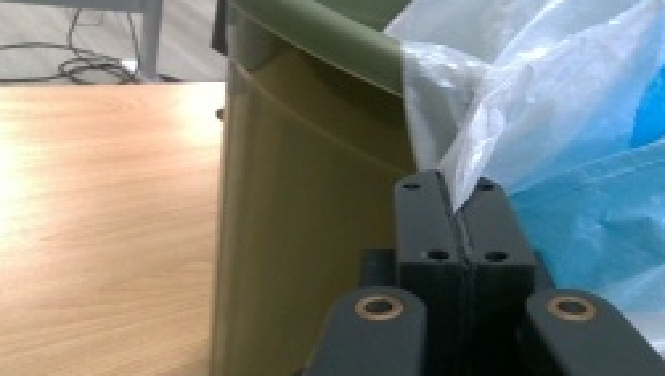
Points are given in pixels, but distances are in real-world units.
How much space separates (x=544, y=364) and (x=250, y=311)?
6.27 inches

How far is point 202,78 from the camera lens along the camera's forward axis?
2.308 metres

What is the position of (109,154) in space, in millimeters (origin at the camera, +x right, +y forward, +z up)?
(-163, 455, 23)

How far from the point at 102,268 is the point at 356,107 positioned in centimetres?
23.8

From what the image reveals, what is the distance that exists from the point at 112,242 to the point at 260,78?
22.9cm

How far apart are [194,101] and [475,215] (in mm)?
518

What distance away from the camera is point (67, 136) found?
1.520 feet

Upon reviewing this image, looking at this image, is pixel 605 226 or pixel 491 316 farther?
pixel 605 226

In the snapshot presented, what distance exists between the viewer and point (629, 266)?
4.86 inches

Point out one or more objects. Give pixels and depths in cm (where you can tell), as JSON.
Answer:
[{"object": "bag", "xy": [655, 184]}, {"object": "bin", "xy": [306, 173], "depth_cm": 17.4}]

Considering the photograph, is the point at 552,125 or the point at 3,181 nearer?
the point at 552,125

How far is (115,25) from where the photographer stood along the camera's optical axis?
8.210ft

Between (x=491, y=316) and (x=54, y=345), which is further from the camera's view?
(x=54, y=345)

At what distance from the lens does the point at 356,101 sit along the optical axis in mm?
157

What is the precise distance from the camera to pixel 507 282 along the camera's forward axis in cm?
8.1

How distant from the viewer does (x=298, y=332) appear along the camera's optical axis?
200mm

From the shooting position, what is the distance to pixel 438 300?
82 millimetres

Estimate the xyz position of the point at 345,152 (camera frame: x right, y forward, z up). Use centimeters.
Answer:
(0.4, 16.4, 1.0)
